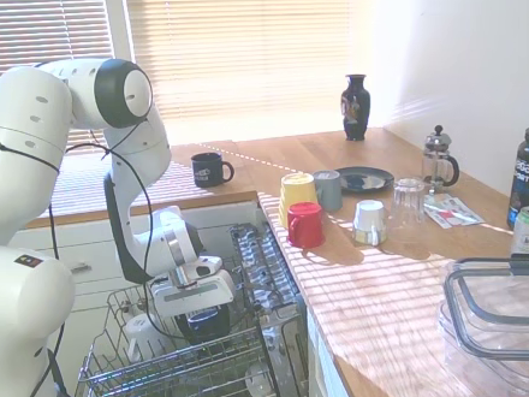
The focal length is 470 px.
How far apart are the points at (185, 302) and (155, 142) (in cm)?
43.5
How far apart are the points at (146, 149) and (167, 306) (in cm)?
45.0
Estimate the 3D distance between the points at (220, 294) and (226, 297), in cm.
1.6
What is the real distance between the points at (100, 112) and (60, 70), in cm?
8.8
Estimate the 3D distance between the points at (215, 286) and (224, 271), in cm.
4.2
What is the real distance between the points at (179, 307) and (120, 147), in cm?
45.8
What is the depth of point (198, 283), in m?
1.099
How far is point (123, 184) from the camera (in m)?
0.869
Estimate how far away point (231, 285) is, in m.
1.107
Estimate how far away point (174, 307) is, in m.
1.127
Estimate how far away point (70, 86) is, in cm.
68.4
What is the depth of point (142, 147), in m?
0.833
